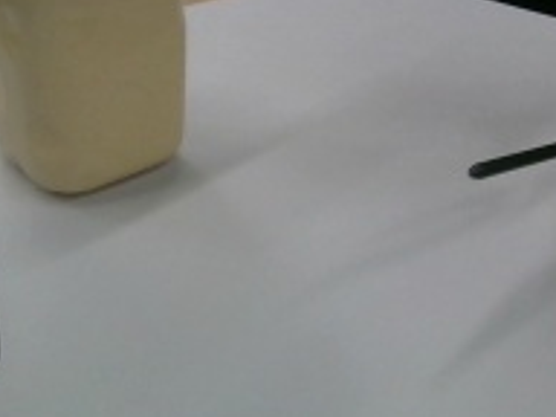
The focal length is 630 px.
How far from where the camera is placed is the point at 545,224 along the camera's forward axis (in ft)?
1.035

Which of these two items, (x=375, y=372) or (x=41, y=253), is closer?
(x=375, y=372)

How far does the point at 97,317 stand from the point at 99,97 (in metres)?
0.097

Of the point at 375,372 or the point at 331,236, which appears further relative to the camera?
the point at 331,236

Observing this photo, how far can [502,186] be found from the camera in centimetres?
34.1

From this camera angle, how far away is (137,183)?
31.2cm

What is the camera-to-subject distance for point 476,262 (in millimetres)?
286

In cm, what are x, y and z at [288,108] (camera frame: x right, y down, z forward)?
(0.5, -6.3, 39.5)

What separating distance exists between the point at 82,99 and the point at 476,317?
186 mm

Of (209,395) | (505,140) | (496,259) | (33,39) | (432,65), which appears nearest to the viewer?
(209,395)

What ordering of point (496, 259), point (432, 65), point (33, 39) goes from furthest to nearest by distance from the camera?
point (432, 65) > point (496, 259) > point (33, 39)

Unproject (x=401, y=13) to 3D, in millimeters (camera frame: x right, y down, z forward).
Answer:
(108, -175, 569)

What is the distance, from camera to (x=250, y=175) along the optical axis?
0.328m

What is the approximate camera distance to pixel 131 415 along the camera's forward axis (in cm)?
20.3

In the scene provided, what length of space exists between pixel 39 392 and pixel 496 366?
16.3 cm

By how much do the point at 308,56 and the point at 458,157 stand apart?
158 mm

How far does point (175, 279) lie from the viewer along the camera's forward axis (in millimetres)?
258

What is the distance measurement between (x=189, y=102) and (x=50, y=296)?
0.183 m

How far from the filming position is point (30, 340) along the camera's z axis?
0.224m

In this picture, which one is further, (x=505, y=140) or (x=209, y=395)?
(x=505, y=140)

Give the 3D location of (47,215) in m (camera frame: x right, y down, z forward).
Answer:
(-0.107, 0.003, 0.285)

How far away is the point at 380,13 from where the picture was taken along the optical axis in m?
0.565

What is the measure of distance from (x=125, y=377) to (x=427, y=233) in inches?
6.16
